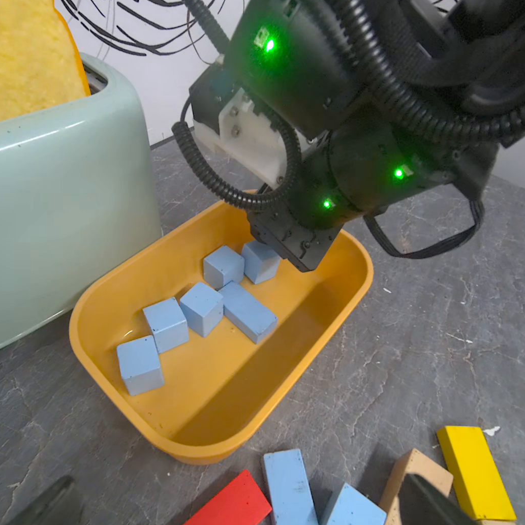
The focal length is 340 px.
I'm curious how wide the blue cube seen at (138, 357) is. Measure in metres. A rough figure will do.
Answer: The blue cube seen at (138, 357): about 0.03 metres.
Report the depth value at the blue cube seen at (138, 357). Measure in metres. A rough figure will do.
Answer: Maybe 0.27 metres.
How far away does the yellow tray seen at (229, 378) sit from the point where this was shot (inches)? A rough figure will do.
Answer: About 12 inches from the camera.
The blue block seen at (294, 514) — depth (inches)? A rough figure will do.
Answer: 9 inches from the camera.
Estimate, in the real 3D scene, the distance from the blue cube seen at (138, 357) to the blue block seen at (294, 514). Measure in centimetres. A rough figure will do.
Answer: Straight line: 15 centimetres.
